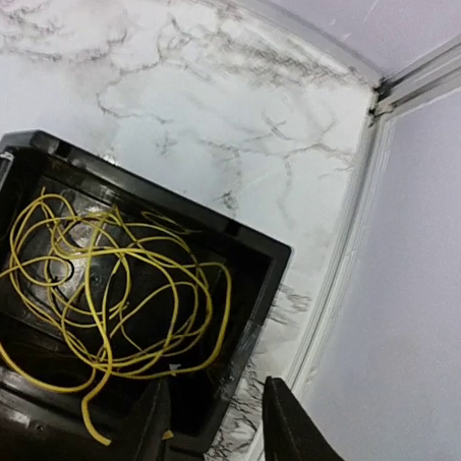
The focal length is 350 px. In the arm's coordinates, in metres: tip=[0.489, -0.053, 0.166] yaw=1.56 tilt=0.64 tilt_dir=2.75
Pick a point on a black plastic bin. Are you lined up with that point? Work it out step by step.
Black plastic bin: pixel (257, 249)
Going straight down, the gripper lands at: (159, 322)
Gap right in the picture ≈ 0.040 m
Gap up in the picture ≈ 0.046 m
Picture right, in the arm's axes = (cos(yaw), sin(yaw)) = (cos(1.56), sin(1.56)) = (0.011, 1.000)
Picture up, in the arm's axes = (-sin(yaw), cos(yaw)) = (-1.000, 0.011)
Move = gap right × picture right + gap up × picture up = 0.040 × (0.011, 1.000) + 0.046 × (-1.000, 0.011) = (-0.046, 0.041) m
Goal = tip + move = (0.489, -0.053) + (-0.046, 0.041) = (0.443, -0.012) m
Length of the move = √((-0.046)² + 0.041²) = 0.062 m
Lined up (within 0.02 m)? 0.062 ≥ 0.02, so no
